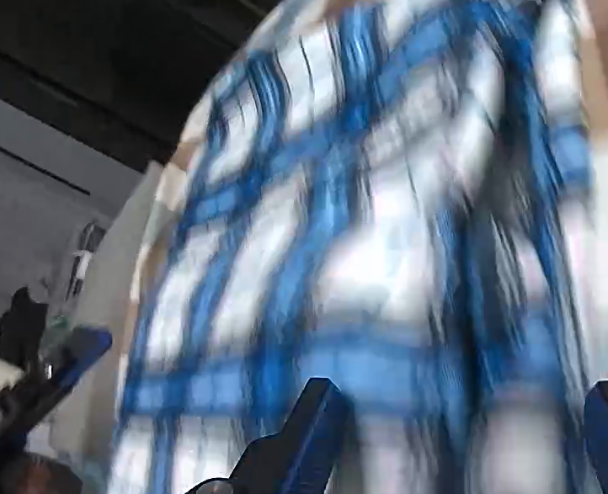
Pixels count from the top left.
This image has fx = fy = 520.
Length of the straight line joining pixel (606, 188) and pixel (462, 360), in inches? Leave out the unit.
2.7
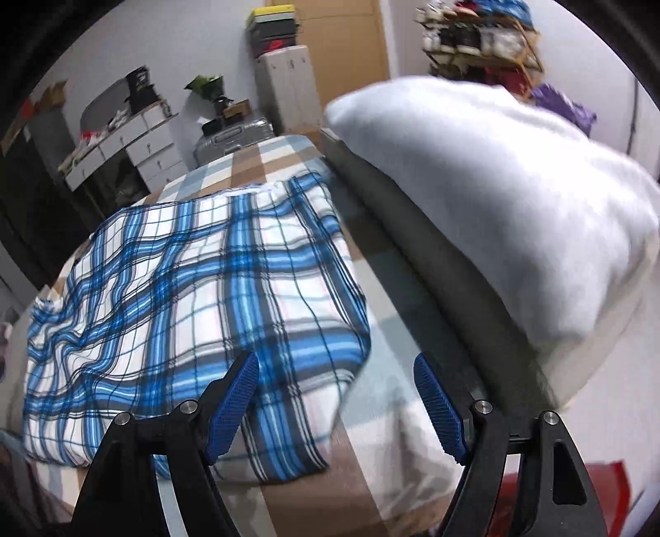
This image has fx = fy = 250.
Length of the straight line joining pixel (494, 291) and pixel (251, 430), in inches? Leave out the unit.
5.7
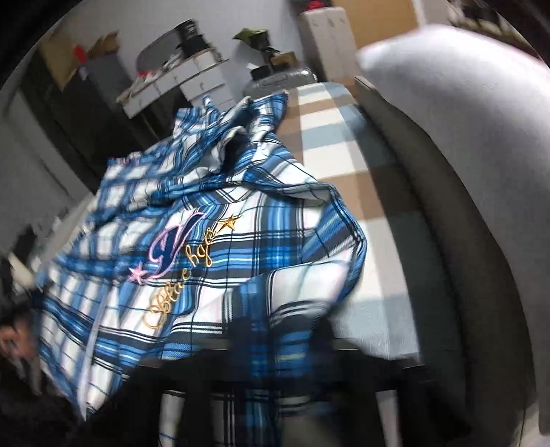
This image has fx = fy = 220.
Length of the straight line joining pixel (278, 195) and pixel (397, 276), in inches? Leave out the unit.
4.9
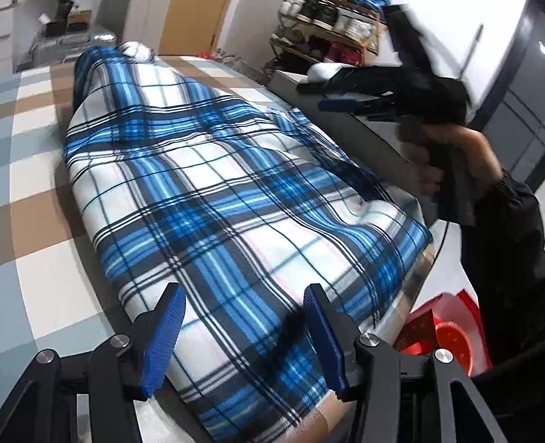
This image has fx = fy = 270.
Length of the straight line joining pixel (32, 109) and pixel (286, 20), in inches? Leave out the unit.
60.1
